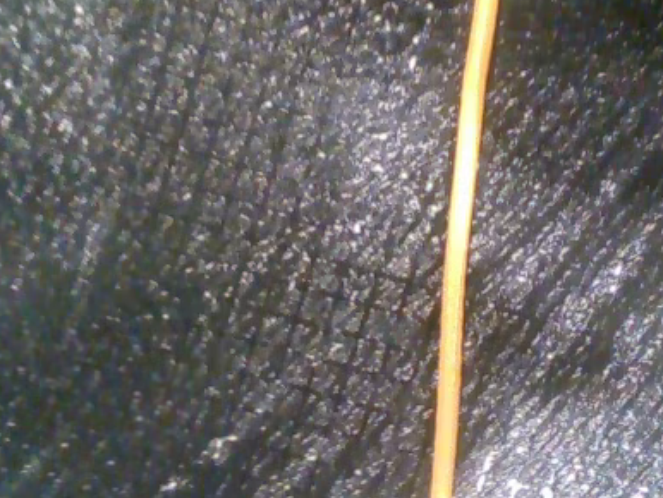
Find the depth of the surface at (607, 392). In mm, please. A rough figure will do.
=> 282 mm
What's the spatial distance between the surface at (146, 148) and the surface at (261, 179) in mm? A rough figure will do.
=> 31 mm
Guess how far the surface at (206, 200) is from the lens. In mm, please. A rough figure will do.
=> 282 mm
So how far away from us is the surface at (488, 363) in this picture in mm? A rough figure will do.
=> 283 mm
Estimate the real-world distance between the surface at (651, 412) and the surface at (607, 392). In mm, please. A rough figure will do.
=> 13 mm
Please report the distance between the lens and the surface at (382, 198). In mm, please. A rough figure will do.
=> 282 mm
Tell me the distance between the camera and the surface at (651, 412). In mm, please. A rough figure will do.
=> 281 mm
